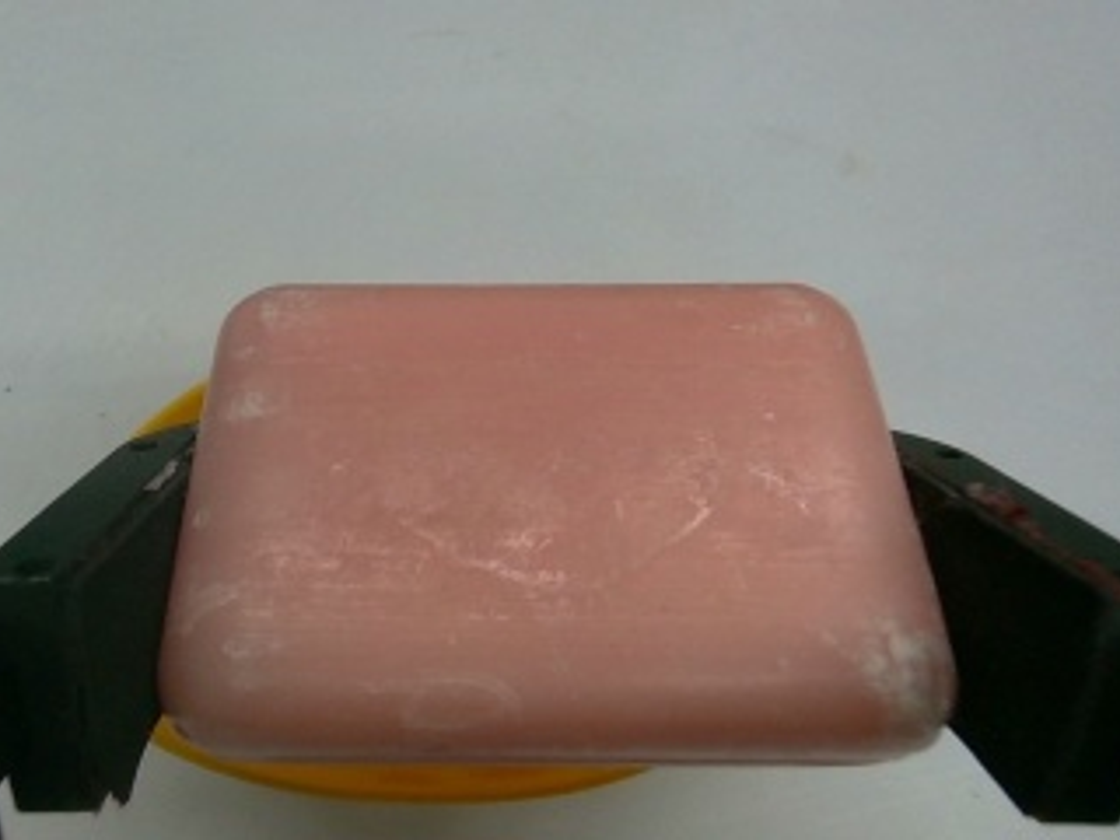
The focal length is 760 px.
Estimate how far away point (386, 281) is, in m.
0.199
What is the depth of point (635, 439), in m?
0.076
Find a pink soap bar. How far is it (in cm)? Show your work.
Position in the image: (554, 551)
Edges: (187, 523), (911, 523)
Apparent size = 911 − 187 = 724 px
Real size ≈ 7.1 cm
Depth = focal length × real size ÷ apparent size = 760 × 7.1 ÷ 724 = 7.5 cm
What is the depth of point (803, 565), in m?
0.070
